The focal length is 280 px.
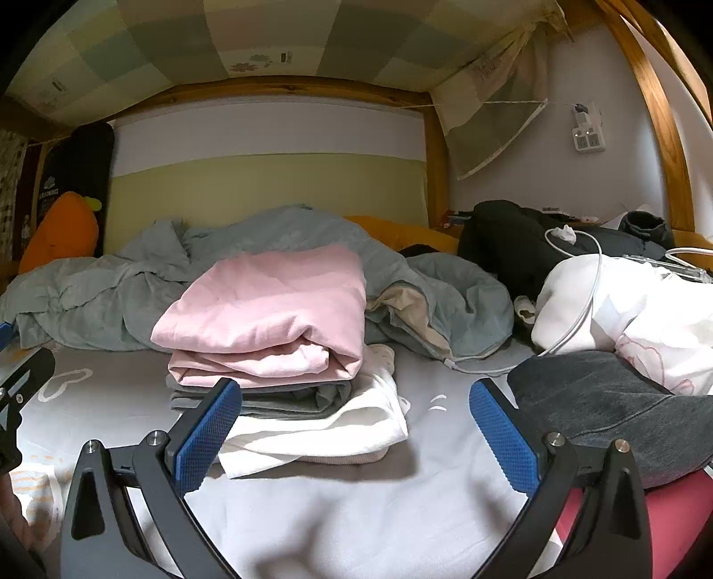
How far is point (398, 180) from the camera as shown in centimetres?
110.1

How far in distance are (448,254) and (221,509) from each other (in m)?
0.62

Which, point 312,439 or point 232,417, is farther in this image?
point 312,439

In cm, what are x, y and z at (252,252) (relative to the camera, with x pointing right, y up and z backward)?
(-28.2, 13.3, -70.1)

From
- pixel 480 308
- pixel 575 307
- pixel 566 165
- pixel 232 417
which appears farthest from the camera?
pixel 566 165

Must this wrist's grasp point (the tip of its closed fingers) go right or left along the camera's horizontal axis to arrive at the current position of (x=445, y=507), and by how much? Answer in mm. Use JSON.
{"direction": "right", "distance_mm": 60}

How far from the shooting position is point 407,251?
2.539 feet

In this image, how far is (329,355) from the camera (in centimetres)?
16.6

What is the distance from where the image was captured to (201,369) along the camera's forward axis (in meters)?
0.18

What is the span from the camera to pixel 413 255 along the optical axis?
0.75 metres

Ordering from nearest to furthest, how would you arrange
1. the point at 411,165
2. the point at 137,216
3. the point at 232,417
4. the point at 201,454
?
the point at 201,454 → the point at 232,417 → the point at 137,216 → the point at 411,165

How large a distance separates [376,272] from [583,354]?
36.9 cm

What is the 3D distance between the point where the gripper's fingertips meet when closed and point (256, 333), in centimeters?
7.4

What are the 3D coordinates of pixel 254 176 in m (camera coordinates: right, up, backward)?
(-0.391, 0.481, -0.933)

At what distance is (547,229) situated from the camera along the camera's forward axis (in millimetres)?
400

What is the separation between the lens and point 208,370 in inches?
6.96

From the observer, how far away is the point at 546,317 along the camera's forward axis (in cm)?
29.2

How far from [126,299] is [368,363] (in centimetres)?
57.1

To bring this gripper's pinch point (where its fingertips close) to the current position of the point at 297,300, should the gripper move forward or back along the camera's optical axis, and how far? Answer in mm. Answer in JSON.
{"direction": "forward", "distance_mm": 55}

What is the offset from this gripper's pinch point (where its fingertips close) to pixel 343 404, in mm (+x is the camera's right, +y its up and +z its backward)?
(-9, -32, -45)

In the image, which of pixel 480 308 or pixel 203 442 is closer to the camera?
pixel 203 442

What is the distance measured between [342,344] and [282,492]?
0.418 ft

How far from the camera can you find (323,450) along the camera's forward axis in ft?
0.53

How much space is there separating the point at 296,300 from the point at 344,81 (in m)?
1.15

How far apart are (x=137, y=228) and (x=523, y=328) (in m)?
1.28

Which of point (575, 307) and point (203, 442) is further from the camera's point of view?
point (575, 307)

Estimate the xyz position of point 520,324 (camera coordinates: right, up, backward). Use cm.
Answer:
(28.4, -4.0, -41.2)
